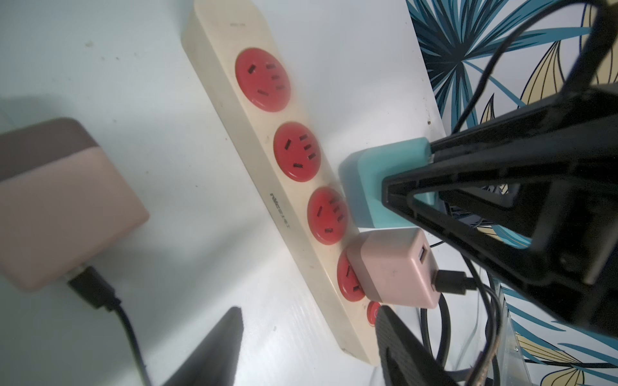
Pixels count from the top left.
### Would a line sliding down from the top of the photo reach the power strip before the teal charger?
yes

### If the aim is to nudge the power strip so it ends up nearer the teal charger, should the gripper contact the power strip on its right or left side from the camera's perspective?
left

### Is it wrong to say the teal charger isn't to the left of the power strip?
no

